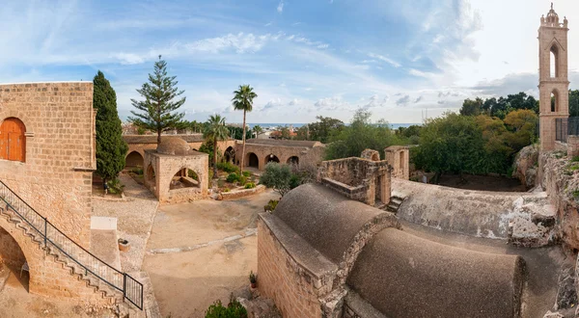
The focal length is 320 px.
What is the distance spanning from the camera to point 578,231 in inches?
251

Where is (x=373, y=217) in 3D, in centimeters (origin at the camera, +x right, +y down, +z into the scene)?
(177, 122, 678)

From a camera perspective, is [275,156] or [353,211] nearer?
[353,211]

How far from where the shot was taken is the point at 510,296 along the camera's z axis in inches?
185

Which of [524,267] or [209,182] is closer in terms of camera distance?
[524,267]

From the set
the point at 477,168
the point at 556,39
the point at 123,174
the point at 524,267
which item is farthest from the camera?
the point at 123,174

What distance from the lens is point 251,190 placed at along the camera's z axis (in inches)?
920

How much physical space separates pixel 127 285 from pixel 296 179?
15711 mm

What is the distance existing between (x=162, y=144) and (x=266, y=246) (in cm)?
1658

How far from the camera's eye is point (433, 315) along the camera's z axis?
5062 millimetres

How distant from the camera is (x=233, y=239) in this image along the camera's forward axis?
1494 centimetres

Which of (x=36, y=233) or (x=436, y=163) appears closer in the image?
(x=36, y=233)

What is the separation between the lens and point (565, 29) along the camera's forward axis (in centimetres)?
1475

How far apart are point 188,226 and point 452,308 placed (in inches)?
553

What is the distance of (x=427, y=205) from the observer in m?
11.2

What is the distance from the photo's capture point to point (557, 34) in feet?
48.6

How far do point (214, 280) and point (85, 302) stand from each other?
3.78m

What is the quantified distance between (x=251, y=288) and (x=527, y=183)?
1686 centimetres

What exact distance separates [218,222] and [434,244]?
43.8ft

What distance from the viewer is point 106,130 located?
20.4m

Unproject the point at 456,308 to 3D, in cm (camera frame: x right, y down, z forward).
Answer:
(255, 229, 495)

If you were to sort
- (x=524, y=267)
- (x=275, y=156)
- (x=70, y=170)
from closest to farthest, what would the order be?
(x=524, y=267), (x=70, y=170), (x=275, y=156)

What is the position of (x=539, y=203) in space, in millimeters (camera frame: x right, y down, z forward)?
(7590, 1360, 9828)
